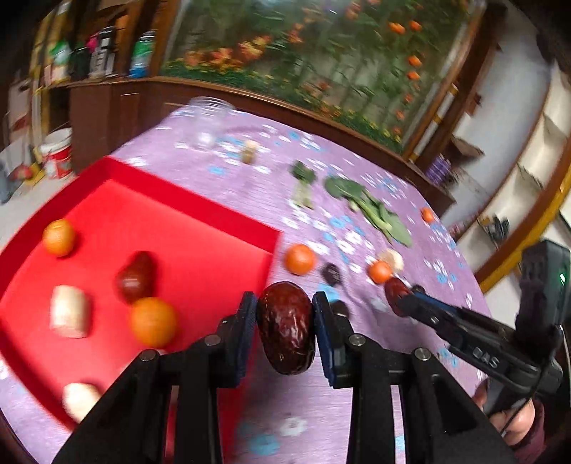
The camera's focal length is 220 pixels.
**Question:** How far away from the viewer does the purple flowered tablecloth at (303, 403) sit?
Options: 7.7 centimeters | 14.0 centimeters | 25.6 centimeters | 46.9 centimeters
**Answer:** 14.0 centimeters

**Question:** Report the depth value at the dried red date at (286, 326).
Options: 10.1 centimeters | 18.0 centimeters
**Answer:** 10.1 centimeters

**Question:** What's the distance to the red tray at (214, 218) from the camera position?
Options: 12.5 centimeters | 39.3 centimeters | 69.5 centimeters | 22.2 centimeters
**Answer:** 22.2 centimeters

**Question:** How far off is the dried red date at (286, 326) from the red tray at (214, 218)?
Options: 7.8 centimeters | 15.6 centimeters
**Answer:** 15.6 centimeters

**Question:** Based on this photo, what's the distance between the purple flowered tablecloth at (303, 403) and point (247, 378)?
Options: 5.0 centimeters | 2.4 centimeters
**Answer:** 5.0 centimeters

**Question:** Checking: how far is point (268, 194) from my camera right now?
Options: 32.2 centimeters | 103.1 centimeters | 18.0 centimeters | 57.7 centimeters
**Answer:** 32.2 centimeters

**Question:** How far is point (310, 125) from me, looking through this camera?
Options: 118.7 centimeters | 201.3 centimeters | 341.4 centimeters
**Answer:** 118.7 centimeters

